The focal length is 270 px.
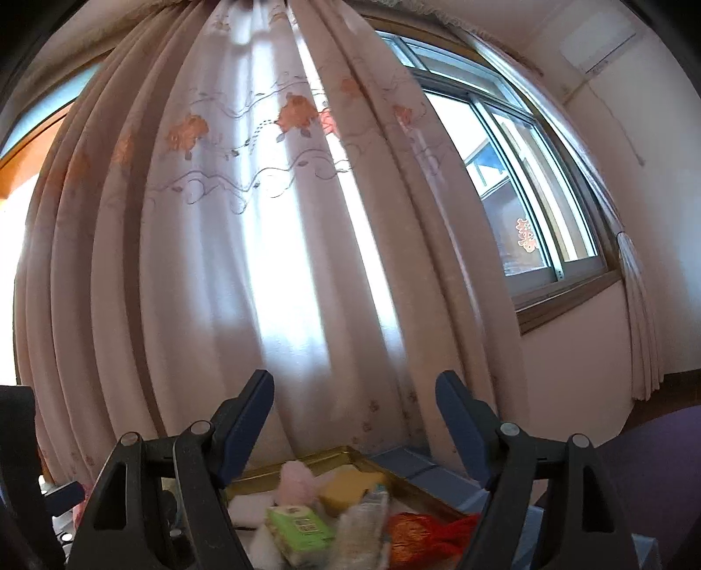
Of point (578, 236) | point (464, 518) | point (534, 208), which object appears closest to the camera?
point (464, 518)

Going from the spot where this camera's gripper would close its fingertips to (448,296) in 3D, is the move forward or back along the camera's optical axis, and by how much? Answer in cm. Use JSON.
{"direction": "forward", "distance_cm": 19.6}

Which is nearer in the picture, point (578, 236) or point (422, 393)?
point (422, 393)

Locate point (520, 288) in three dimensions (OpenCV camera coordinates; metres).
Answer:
(0.545, -0.042, 0.760)

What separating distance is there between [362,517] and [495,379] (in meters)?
0.311

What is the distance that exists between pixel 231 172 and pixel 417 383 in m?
0.484

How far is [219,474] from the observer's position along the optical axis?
5.6cm

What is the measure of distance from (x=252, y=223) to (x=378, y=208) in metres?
0.219

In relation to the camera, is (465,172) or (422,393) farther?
(465,172)

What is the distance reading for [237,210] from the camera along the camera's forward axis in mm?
428

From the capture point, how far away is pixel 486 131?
92.6cm

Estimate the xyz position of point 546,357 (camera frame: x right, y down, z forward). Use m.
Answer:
(0.505, 0.146, 0.564)

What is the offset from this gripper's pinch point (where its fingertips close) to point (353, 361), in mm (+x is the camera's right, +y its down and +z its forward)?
(-1, 54, 271)

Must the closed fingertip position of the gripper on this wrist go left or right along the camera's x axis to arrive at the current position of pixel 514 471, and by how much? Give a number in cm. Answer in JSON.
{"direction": "right", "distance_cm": 4.1}

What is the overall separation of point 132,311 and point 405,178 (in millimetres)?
461

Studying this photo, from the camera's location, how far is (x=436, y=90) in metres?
0.880

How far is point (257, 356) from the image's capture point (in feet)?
1.189

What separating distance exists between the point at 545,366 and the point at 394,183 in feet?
1.939

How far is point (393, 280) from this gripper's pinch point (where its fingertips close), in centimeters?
23.8

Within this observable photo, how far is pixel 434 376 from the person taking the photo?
32.3cm

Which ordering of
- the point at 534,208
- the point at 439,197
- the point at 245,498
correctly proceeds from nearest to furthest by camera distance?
the point at 245,498
the point at 439,197
the point at 534,208

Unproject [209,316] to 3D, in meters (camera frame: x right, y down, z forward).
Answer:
(-0.205, 0.022, 0.342)

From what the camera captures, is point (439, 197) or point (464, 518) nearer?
point (464, 518)

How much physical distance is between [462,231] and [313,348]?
304 millimetres

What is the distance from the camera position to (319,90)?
462 mm

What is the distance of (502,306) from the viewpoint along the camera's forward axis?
0.395 meters

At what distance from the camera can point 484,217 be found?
1.416ft
